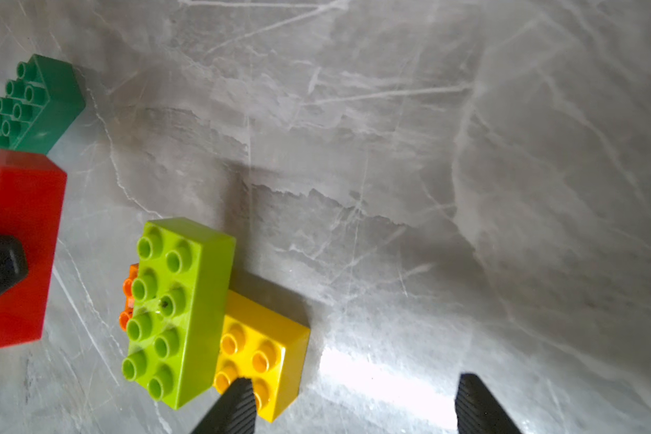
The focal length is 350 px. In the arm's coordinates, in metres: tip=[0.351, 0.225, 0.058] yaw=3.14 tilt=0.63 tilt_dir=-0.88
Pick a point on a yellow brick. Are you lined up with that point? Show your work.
Yellow brick: pixel (262, 345)
Where the gripper would land, going straight down: (399, 335)
Gap right in the image ≈ -0.051 m
Gap up in the image ≈ -0.005 m
Image right, in the arm's axes = (cos(yaw), sin(yaw)) = (cos(3.14), sin(3.14)) = (-1.000, 0.002)
Image up, in the arm's axes = (-sin(yaw), cos(yaw)) = (-0.002, -1.000)
Move = gap right · image right + gap up · image up = -0.051 · (-1.000, 0.002) + (-0.005) · (-0.002, -1.000) = (0.051, 0.005) m
Goal = tip + move = (0.351, 0.225) + (0.051, 0.005) = (0.402, 0.230) m
Distance to move = √(0.051² + 0.005²) = 0.051 m
Lined up (within 0.02 m)? 0.051 ≥ 0.02, so no
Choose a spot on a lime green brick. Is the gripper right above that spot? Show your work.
Lime green brick: pixel (186, 254)
Where the gripper would land, going straight down: (399, 335)
Gap right in the image ≈ -0.070 m
Gap up in the image ≈ 0.031 m
Image right, in the arm's axes = (cos(yaw), sin(yaw)) = (cos(3.14), sin(3.14)) = (-1.000, 0.002)
Image up, in the arm's axes = (-sin(yaw), cos(yaw)) = (-0.002, -1.000)
Move = gap right · image right + gap up · image up = -0.070 · (-1.000, 0.002) + 0.031 · (-0.002, -1.000) = (0.070, -0.031) m
Goal = tip + move = (0.351, 0.225) + (0.070, -0.031) = (0.421, 0.194) m
Distance to move = √(0.070² + (-0.031)²) = 0.077 m
Lined up (within 0.02 m)? 0.077 ≥ 0.02, so no
